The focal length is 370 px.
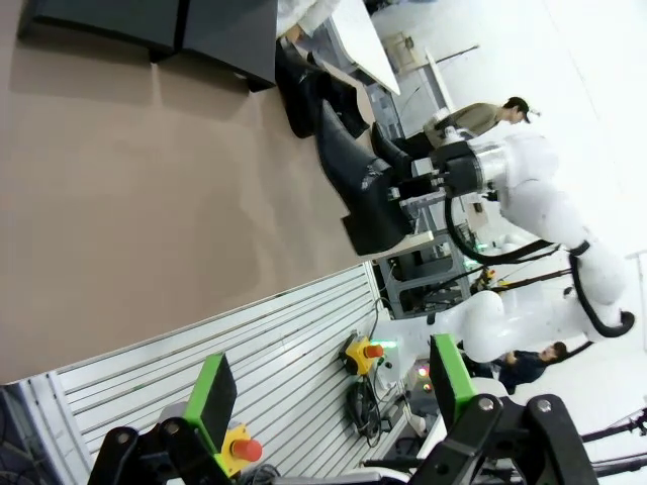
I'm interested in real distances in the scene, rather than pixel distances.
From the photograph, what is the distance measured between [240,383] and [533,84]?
166.62 inches

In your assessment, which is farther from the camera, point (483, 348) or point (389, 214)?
point (483, 348)

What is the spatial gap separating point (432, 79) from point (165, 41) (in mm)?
4394

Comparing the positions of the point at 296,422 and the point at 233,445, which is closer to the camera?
the point at 233,445

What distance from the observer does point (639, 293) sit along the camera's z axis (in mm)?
2916

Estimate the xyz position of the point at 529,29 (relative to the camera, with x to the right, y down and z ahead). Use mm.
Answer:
(2360, -2534, 3260)

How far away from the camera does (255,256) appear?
56.9 cm

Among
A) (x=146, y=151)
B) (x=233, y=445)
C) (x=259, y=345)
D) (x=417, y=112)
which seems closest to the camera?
(x=146, y=151)

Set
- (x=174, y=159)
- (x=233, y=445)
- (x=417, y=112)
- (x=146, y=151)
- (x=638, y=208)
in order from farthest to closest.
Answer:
(x=417, y=112)
(x=638, y=208)
(x=233, y=445)
(x=174, y=159)
(x=146, y=151)

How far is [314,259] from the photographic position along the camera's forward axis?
708mm

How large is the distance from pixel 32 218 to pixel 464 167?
0.600m

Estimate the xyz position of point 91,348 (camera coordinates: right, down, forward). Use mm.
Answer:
(-243, 103, 318)

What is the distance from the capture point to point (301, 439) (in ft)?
2.432

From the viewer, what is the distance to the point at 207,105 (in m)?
0.544

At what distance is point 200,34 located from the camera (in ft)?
1.494

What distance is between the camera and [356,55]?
132.2 centimetres

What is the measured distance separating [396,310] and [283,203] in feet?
7.690

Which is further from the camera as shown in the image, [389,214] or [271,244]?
[271,244]

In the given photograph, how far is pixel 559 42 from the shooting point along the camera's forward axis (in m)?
3.086

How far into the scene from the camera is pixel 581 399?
3.001 m

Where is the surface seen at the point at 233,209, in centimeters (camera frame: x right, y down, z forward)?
(-14.2, -5.9, 55.0)

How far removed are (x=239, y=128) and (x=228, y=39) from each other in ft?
0.514

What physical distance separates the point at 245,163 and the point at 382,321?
0.739 metres
